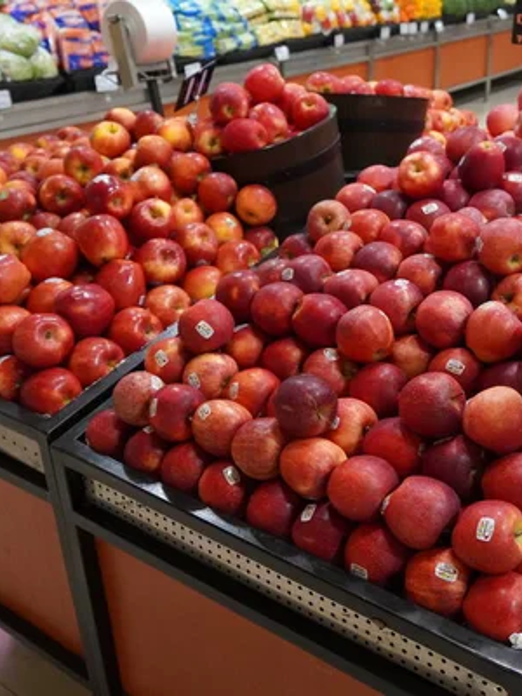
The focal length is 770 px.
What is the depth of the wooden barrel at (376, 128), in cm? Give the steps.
Edges: (326, 100), (428, 100)
Actual span ~ 36.8 cm
Span in pixels = 428 - 326 = 102 px
Depth = focal length * actual span / span in pixels = 770 * 36.8 / 102 = 277.8 cm
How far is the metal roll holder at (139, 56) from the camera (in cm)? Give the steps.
Edges: (160, 0), (159, 113)
Actual span ~ 37.1 cm
Span in pixels = sqrt((160 - 159)**2 + (113 - 0)**2) = 113 px
Depth = focal length * actual span / span in pixels = 770 * 37.1 / 113 = 252.8 cm
